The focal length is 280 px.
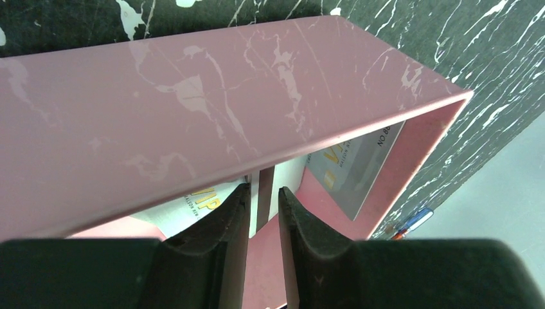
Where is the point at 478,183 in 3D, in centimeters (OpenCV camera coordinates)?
(46.4, 5.8, 60.3)

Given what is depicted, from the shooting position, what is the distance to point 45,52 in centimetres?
8.7

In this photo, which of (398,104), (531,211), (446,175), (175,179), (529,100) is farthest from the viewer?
(531,211)

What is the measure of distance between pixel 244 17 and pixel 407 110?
0.072 metres

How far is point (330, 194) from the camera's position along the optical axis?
170 millimetres

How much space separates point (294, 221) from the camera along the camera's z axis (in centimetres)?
9.4

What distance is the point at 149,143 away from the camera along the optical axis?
6.9cm

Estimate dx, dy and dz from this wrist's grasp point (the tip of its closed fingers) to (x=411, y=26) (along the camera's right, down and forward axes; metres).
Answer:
(0.089, -0.096, 0.016)

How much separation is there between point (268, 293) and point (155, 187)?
0.467 ft

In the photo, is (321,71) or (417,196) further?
(417,196)

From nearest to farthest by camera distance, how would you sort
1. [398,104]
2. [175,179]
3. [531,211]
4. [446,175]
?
[175,179]
[398,104]
[446,175]
[531,211]

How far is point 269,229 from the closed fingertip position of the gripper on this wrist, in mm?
64

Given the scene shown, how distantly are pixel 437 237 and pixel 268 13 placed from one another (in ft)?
2.434

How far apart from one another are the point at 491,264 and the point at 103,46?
0.366 feet

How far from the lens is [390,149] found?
0.120 m

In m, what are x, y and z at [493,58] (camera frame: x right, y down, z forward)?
(0.206, -0.090, 0.249)

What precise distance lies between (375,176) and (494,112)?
1.127 feet

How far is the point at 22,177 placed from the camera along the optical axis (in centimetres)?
6.1

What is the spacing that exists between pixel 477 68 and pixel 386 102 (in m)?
0.229

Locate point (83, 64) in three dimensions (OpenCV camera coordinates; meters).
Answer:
(-0.056, -0.028, 0.084)

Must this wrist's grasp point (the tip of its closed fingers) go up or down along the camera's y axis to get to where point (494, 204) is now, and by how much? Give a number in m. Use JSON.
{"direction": "down", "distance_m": 0.083}

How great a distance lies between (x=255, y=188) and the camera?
16.0 cm

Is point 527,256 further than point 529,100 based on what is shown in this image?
Yes

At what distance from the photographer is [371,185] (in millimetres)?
137

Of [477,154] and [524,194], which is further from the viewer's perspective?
[524,194]

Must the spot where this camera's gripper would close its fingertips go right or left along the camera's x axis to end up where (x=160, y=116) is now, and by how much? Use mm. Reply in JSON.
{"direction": "left", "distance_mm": 26}

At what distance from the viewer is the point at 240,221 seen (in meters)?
0.108
